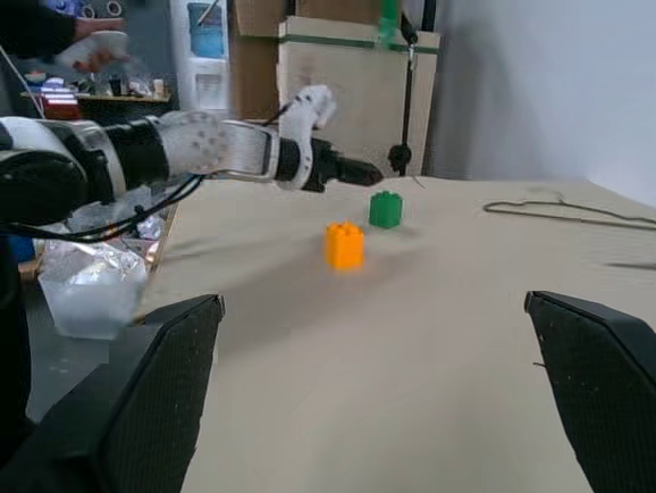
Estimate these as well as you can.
Would the green cube at (387, 205) go between two walls 3.4 centimetres apart?
Answer: nope
What depth does the camera see the green cube at (387, 205) at? Round it. Say it as you would aloud.
Answer: fifty-nine centimetres
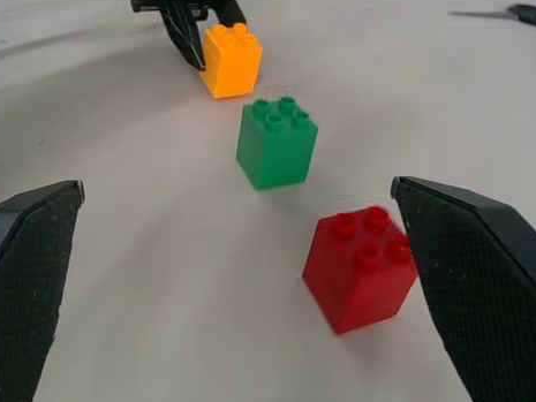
What depth does the camera see the red cube at (360, 273) at? Round it. Say it as you would aloud.
Answer: seventeen centimetres
